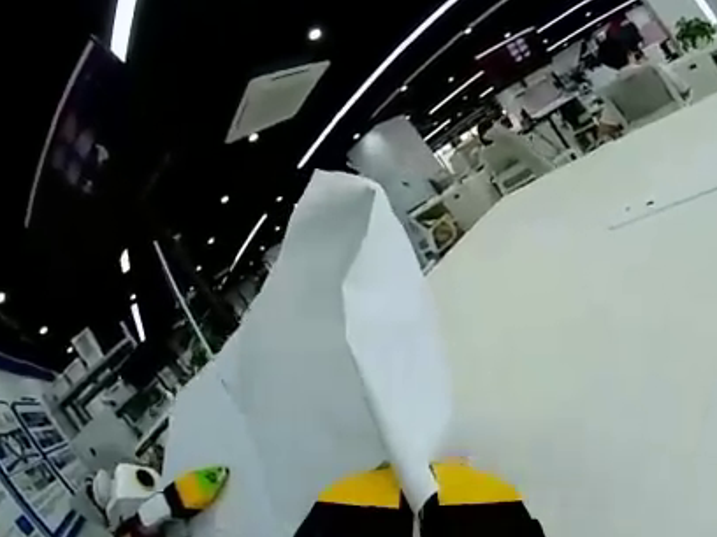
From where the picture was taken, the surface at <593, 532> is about 0.3 feet away.
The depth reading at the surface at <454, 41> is 16.1 feet.
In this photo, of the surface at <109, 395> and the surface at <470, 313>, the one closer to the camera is the surface at <470, 313>.
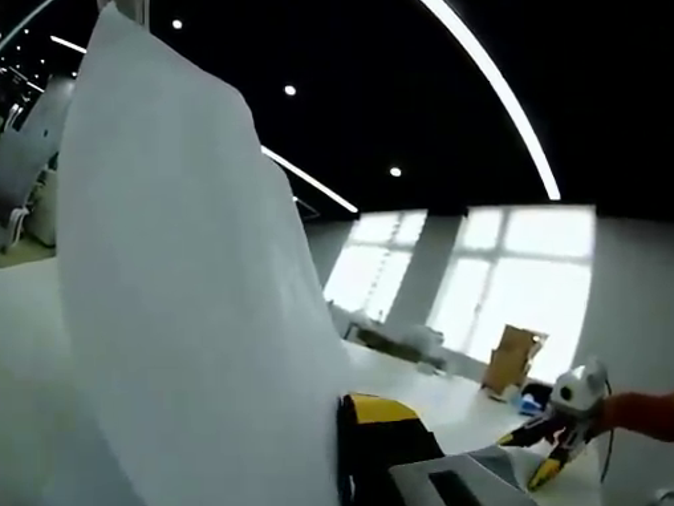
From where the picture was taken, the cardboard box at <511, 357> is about 4.7 feet away.
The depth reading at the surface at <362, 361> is 2.8 feet.
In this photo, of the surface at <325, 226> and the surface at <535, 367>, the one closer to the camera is the surface at <535, 367>.
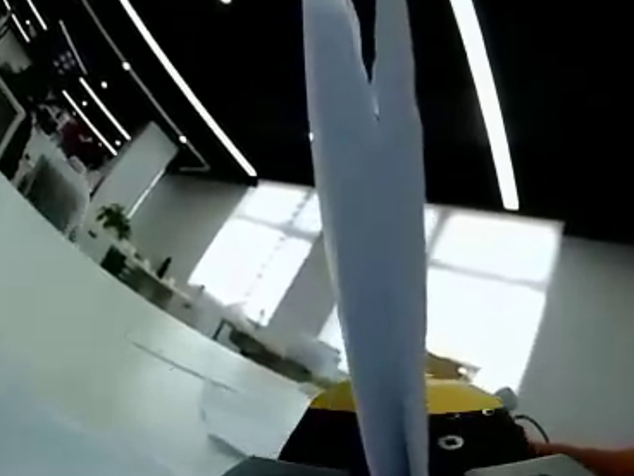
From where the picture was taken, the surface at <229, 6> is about 9.4 feet away.
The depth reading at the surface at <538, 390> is 6.4 feet.
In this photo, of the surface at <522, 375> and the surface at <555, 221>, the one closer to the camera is the surface at <522, 375>.
